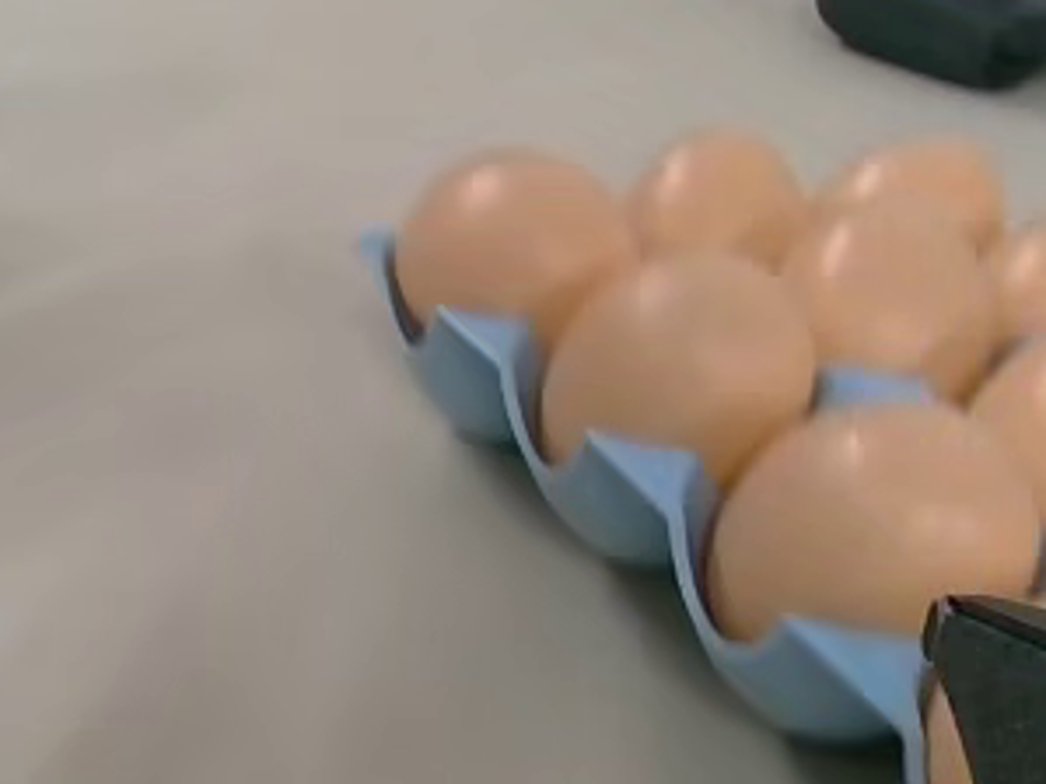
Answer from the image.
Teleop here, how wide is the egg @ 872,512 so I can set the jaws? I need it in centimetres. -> roughly 4.4cm
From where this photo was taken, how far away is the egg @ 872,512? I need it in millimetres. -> roughly 187mm
